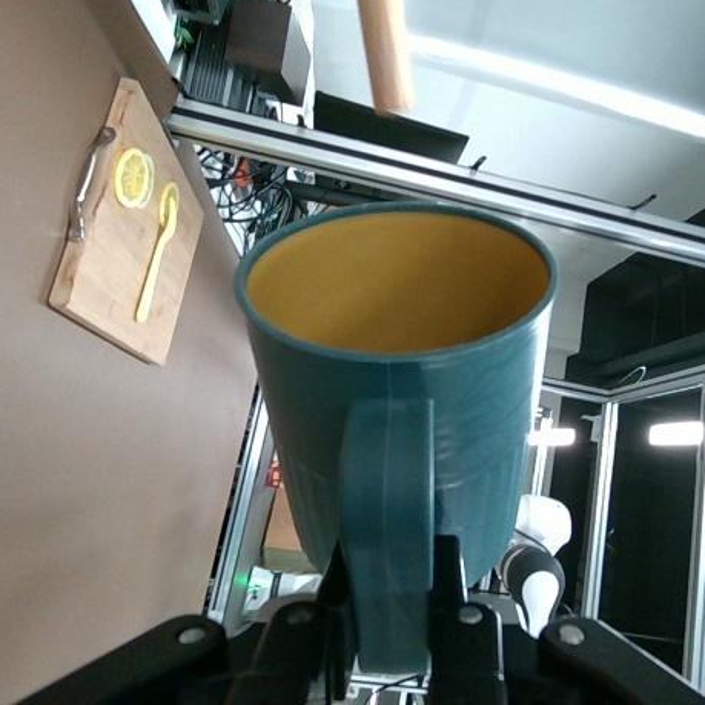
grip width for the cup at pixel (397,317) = 6 cm
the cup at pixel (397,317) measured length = 11 cm
